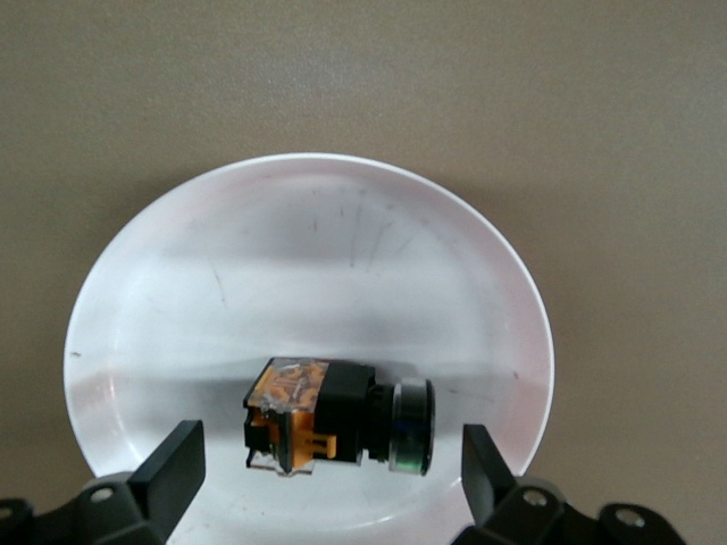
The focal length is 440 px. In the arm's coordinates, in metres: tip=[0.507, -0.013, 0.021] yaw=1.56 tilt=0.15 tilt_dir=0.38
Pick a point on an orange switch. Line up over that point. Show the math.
Orange switch: at (336, 416)
Where the gripper would land: (337, 434)
Error right in the picture ≈ 0.001 m
Error up in the picture ≈ 0.012 m
Picture right, in the arm's axes = (cos(yaw), sin(yaw)) = (cos(1.56), sin(1.56)) = (0.011, 1.000)
Picture up, in the arm's axes = (-sin(yaw), cos(yaw)) = (-1.000, 0.011)
Move = error right × picture right + error up × picture up = 0.001 × (0.011, 1.000) + 0.012 × (-1.000, 0.011) = (-0.012, 0.001) m
Target = tip + move = (0.507, -0.013) + (-0.012, 0.001) = (0.495, -0.012) m
Distance to move = √((-0.012)² + 0.001²) = 0.012 m
Lined up before the move (within 0.02 m)? 0.012 < 0.02, so yes
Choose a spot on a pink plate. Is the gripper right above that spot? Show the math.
Pink plate: at (170, 284)
Where the gripper would land: (337, 434)
Error right in the picture ≈ -0.062 m
Error up in the picture ≈ 0.053 m
Picture right, in the arm's axes = (cos(yaw), sin(yaw)) = (cos(1.56), sin(1.56)) = (0.011, 1.000)
Picture up, in the arm's axes = (-sin(yaw), cos(yaw)) = (-1.000, 0.011)
Move = error right × picture right + error up × picture up = -0.062 × (0.011, 1.000) + 0.053 × (-1.000, 0.011) = (-0.054, -0.061) m
Target = tip + move = (0.507, -0.013) + (-0.054, -0.061) = (0.453, -0.074) m
Distance to move = √((-0.054)² + (-0.061)²) = 0.081 m
Lined up (within 0.02 m)? 0.081 ≥ 0.02, so no
